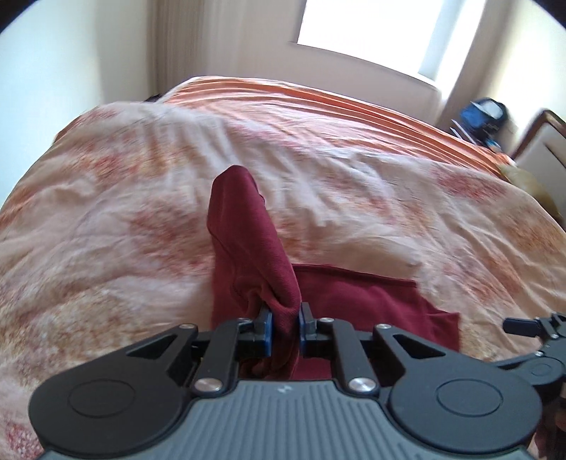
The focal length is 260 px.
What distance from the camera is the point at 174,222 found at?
37.0 cm

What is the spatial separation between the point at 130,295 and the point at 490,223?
2.613 ft

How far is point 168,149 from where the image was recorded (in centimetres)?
45.3

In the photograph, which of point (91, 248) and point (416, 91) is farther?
point (416, 91)

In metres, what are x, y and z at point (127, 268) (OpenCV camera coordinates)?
(-0.220, 0.033, 0.316)

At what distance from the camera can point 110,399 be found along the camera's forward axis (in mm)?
46

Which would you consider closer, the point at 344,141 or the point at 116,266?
the point at 116,266

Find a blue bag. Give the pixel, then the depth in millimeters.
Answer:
[482,117], 1546 millimeters

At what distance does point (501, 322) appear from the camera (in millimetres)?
362

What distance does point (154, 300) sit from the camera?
307 mm

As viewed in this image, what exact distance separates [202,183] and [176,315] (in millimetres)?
228

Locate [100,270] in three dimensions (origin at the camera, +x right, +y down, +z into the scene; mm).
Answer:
(-256, 35, 296)

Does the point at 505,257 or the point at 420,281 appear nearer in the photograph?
the point at 420,281

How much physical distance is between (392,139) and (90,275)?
3.750 feet

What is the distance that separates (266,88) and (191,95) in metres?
0.369

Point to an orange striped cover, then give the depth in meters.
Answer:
(318,96), 1.136 meters

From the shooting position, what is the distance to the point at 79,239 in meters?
0.308

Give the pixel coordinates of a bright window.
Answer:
(367, 24)

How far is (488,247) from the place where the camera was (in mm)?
485

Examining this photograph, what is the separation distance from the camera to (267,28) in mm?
1743
